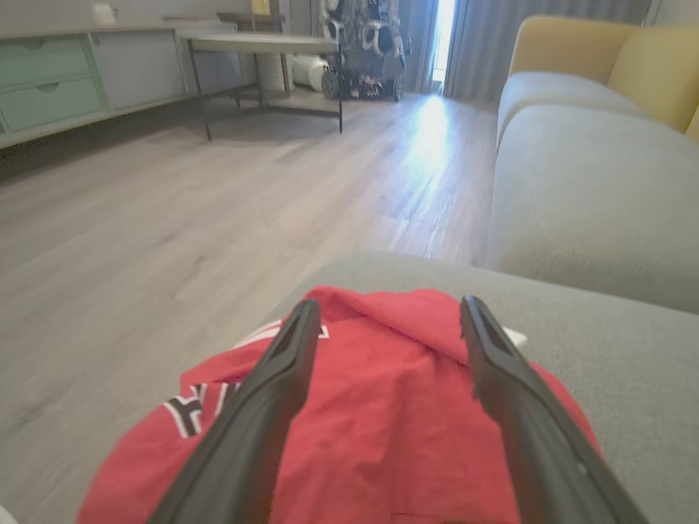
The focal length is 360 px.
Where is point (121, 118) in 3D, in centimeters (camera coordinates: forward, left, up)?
(228.8, 137.5, 86.9)

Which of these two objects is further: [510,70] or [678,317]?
[510,70]

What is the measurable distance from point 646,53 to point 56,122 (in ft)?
8.830

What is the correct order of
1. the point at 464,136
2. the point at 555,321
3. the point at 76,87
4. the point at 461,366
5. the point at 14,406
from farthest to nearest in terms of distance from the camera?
1. the point at 464,136
2. the point at 76,87
3. the point at 14,406
4. the point at 555,321
5. the point at 461,366

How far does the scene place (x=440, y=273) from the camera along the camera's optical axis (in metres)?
0.362

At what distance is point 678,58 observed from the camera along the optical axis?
126.2 centimetres

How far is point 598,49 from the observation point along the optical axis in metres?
2.057

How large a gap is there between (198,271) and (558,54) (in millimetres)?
2550

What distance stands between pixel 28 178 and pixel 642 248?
202.4 cm

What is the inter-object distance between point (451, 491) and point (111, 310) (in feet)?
3.059

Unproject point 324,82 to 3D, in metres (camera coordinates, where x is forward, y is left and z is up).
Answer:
(3.037, 0.205, 1.494)

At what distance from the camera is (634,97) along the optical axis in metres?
1.610

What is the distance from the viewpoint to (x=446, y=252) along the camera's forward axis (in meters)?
1.086

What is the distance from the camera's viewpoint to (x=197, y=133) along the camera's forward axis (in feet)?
6.773

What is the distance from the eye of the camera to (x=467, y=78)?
127.23 inches

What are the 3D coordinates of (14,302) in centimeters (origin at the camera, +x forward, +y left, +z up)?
(89.4, 79.9, -9.7)

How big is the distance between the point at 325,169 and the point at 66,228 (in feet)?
3.140

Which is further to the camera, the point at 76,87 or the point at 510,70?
the point at 510,70

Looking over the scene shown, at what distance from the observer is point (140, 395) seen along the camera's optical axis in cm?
67.6

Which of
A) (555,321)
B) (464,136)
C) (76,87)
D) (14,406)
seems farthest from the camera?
(464,136)

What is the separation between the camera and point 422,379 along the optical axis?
17.8cm

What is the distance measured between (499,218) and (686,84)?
1163 mm

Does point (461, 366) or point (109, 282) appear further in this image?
point (109, 282)
